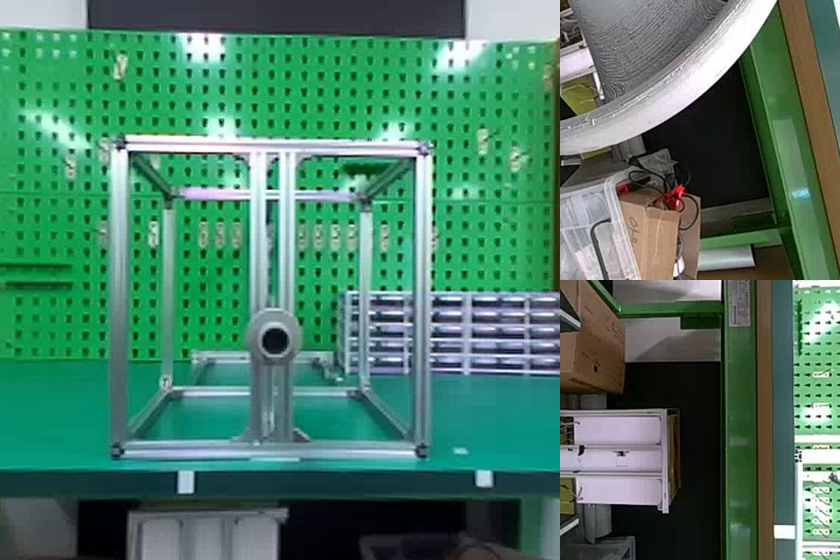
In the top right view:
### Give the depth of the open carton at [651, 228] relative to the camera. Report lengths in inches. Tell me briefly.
The open carton at [651, 228] sits 28.0 inches from the camera.

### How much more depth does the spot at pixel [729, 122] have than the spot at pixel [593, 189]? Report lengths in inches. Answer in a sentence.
The difference in camera distance, the spot at pixel [729, 122] minus the spot at pixel [593, 189], is 21.5 inches.

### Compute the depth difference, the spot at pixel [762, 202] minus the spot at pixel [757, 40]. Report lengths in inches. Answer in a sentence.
Relative to the camera, the spot at pixel [762, 202] is deeper than the spot at pixel [757, 40] by 35.2 inches.

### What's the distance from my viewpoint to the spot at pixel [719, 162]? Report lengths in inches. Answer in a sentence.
The spot at pixel [719, 162] has a depth from the camera of 49.7 inches.

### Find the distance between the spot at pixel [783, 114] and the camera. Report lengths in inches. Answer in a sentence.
The camera is separated from the spot at pixel [783, 114] by 17.8 inches.

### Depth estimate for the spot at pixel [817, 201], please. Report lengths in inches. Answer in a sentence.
The estimated depth of the spot at pixel [817, 201] from the camera is 18.1 inches.

